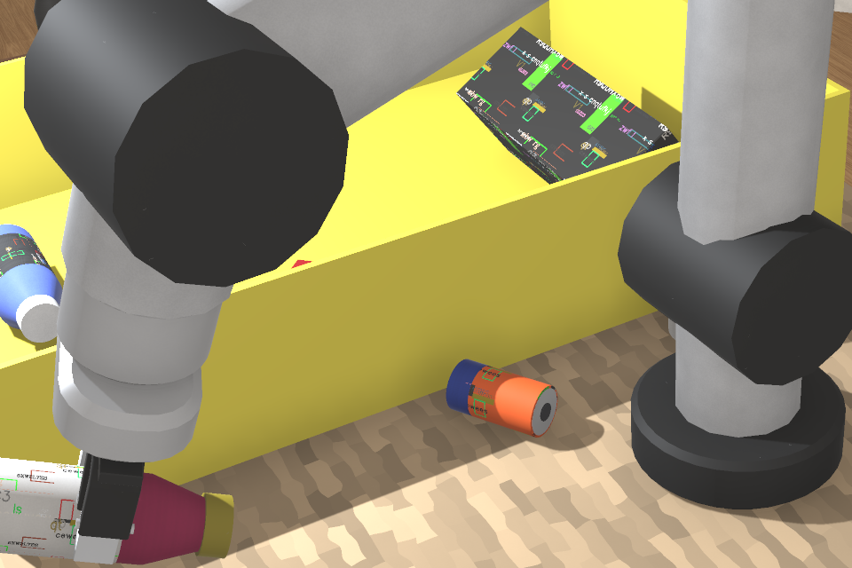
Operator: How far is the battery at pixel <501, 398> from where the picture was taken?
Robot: 98.8 centimetres.
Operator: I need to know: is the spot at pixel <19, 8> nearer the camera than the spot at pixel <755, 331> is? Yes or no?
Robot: No.
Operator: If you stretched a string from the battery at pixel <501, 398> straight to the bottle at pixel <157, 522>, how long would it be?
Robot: 29.7 centimetres.
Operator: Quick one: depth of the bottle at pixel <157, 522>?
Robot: 74.7 centimetres.
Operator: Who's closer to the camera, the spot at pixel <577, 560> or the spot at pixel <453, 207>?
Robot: The spot at pixel <577, 560>.
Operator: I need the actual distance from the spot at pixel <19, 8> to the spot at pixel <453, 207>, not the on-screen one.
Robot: 302.2 centimetres.
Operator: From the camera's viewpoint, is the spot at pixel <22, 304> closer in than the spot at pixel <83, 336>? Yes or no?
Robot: No.
